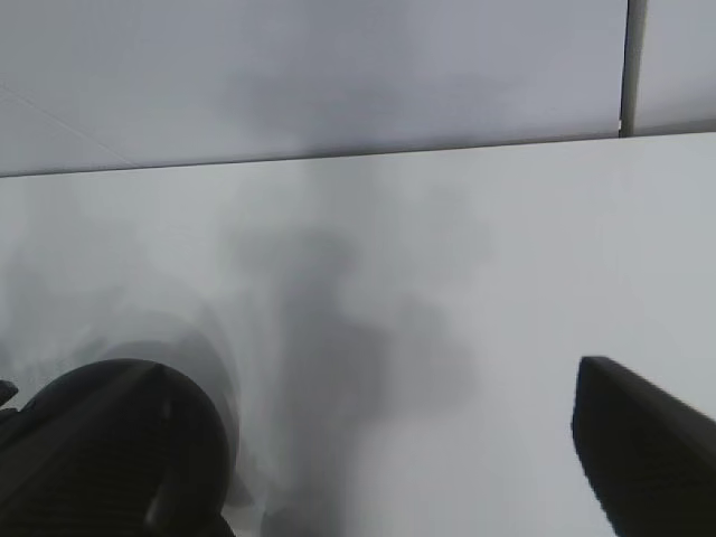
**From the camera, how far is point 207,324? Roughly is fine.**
50 cm

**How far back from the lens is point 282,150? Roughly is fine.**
55 cm

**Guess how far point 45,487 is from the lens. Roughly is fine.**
8 cm

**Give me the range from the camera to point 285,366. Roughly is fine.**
45 cm

